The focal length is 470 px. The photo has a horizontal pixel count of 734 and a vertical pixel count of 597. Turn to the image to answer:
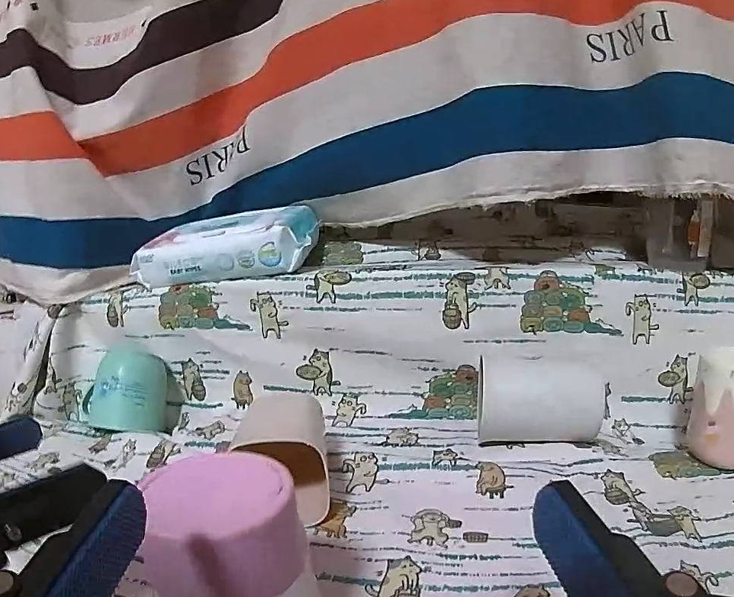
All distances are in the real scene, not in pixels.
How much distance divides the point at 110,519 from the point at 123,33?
0.677 metres

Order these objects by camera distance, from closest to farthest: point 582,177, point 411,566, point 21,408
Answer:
point 411,566 → point 582,177 → point 21,408

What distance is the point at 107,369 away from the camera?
0.453 metres

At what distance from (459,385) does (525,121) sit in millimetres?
270

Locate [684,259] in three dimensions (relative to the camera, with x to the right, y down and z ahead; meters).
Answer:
(0.334, -0.050, 0.412)

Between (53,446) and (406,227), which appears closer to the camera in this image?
(53,446)

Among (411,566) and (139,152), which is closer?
(411,566)

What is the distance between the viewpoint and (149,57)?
0.481m

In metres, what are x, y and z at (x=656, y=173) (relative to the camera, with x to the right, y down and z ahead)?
(0.282, -0.128, 0.384)

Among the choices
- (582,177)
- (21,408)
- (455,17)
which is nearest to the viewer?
(455,17)

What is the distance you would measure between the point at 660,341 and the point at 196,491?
45.9cm

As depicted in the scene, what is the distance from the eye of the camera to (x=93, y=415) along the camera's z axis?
0.437m

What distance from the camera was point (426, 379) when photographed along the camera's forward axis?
478mm

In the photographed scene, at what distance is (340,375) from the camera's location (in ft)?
1.616

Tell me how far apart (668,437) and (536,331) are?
0.189 meters

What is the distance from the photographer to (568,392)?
0.364 metres

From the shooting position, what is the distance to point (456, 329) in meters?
0.459

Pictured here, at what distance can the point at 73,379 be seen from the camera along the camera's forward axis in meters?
0.528

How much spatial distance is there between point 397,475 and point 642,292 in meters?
0.308

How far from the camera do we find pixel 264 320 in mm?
491

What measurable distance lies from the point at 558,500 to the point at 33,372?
63.0cm

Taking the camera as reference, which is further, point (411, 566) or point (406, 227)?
point (406, 227)

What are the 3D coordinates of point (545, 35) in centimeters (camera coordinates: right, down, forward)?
(17.8, -26.3, 38.7)
